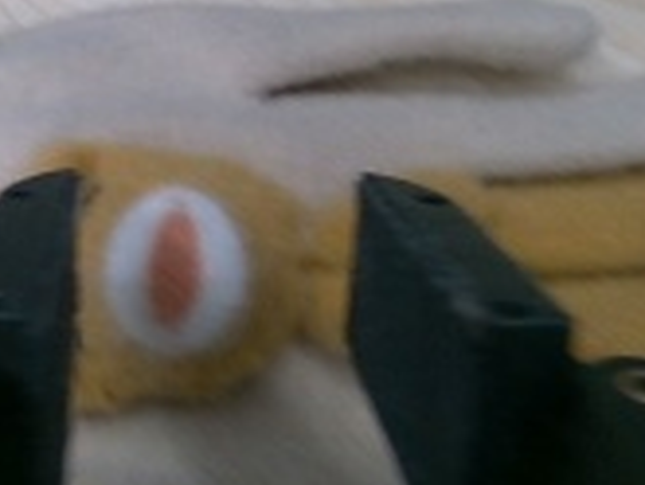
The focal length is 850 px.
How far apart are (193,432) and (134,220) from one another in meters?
0.037

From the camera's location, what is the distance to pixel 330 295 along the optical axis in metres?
0.120

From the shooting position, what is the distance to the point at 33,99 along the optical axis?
0.456ft

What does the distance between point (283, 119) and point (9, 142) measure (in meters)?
0.046

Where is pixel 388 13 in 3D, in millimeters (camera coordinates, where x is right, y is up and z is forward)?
(12, 42, 161)

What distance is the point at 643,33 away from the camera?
0.179 m

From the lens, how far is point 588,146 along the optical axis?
5.50 inches

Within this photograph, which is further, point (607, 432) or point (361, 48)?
point (361, 48)

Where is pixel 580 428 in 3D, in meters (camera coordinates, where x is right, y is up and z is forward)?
(0.019, -0.014, 0.073)

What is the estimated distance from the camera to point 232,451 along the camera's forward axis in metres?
0.133

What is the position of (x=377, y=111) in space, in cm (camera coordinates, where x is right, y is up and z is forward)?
(0.8, 2.2, 14.3)

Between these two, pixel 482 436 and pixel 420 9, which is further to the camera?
pixel 420 9

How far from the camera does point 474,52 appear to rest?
164 millimetres

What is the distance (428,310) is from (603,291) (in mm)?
62

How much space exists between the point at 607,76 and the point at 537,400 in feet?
0.373

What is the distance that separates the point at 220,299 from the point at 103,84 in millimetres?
46

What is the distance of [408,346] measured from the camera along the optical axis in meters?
0.087

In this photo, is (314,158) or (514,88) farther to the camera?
(514,88)

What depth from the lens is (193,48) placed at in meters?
0.149

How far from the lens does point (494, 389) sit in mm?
75

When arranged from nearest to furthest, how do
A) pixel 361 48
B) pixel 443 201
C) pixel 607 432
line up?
pixel 607 432 → pixel 443 201 → pixel 361 48

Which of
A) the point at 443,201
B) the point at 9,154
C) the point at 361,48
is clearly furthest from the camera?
the point at 361,48
